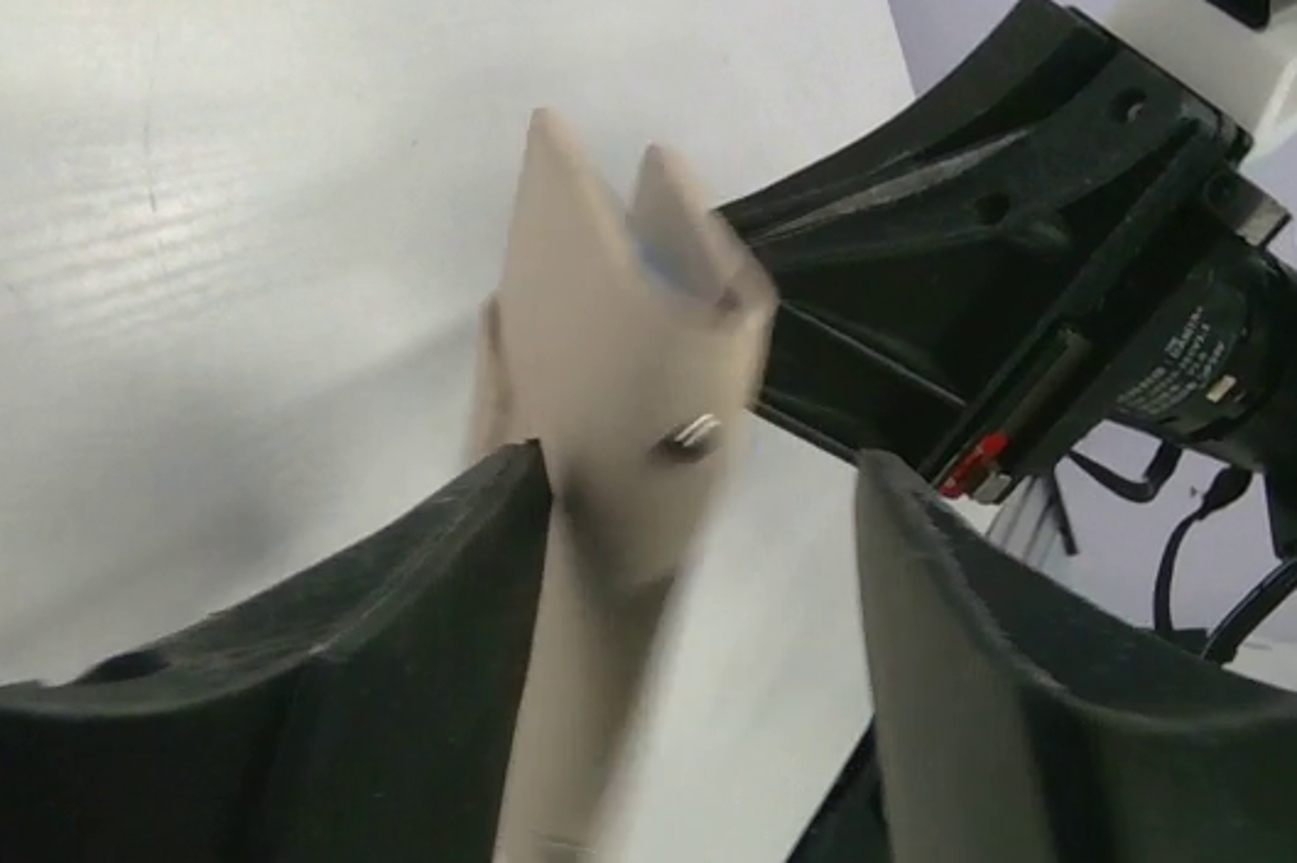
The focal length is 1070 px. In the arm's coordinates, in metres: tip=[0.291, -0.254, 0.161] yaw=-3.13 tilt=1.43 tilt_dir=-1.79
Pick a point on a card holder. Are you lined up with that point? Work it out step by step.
Card holder: pixel (616, 361)
Spot straight below the gripper: (115, 581)
Error right in the picture ≈ -0.020 m (as if seen from straight overhead; perspective puts the point's pixel right of the landing spot)
Error up in the picture ≈ 0.009 m
Picture right, in the arm's axes = (cos(yaw), sin(yaw)) = (cos(-3.13), sin(-3.13)) = (-1.000, -0.012)
Picture up, in the arm's axes = (-sin(yaw), cos(yaw)) = (0.012, -1.000)
Move = error right × picture right + error up × picture up = -0.020 × (-1.000, -0.012) + 0.009 × (0.012, -1.000) = (0.020, -0.009) m
Goal = tip + move = (0.291, -0.254) + (0.020, -0.009) = (0.311, -0.263) m
Length of the move = √(0.020² + (-0.009)²) = 0.022 m
Lined up (within 0.02 m)? 0.022 ≥ 0.02, so no
